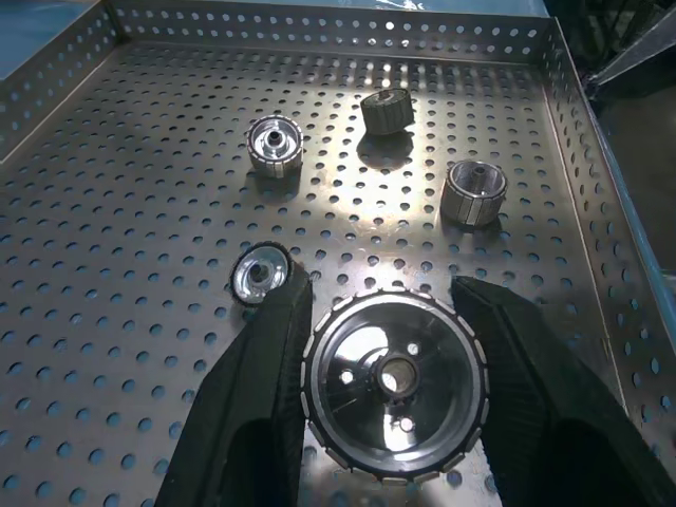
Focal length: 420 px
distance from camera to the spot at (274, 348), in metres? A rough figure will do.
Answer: Close to 0.08 m.
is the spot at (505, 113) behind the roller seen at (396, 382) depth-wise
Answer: yep
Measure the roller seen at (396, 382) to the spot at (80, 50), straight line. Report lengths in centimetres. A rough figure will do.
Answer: I'd say 42 cm.
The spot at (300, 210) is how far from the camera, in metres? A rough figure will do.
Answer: Depth: 0.26 m.
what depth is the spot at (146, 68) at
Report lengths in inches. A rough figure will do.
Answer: About 15 in from the camera.
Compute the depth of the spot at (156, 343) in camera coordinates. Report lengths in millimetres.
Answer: Estimated at 204 mm.
